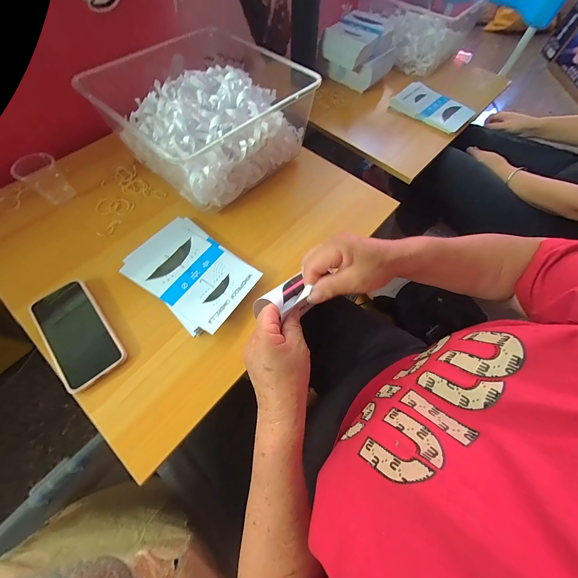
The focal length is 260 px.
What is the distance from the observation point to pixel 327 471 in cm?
21.9

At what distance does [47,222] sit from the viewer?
0.46m

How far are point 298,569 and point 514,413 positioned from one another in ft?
0.65

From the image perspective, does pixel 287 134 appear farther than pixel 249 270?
Yes

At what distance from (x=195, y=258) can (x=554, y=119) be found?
1.02m

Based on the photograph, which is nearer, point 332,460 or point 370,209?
point 332,460

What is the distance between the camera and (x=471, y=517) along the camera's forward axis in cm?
13.7

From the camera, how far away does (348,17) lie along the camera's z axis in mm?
695

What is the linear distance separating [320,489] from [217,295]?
0.28m

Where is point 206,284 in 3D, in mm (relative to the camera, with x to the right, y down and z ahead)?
(-128, -7, 399)

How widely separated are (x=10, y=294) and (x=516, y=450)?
0.62m

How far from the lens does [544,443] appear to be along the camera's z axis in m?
0.15

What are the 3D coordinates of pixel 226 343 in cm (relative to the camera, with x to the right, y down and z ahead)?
(-8.9, 7.7, 36.4)

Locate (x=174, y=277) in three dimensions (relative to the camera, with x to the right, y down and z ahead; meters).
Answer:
(-0.179, -0.018, 0.401)

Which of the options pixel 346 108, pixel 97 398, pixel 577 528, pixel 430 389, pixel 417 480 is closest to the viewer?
pixel 577 528

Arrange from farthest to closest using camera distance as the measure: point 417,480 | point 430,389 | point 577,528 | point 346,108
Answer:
point 346,108 → point 430,389 → point 417,480 → point 577,528

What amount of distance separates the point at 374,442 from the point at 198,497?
0.52 meters

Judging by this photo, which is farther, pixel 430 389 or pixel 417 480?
pixel 430 389

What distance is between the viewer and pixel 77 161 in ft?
1.77

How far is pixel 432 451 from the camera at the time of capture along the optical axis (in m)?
0.17

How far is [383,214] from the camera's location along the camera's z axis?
1.677 feet

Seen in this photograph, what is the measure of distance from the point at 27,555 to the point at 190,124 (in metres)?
0.61

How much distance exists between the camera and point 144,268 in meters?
0.41
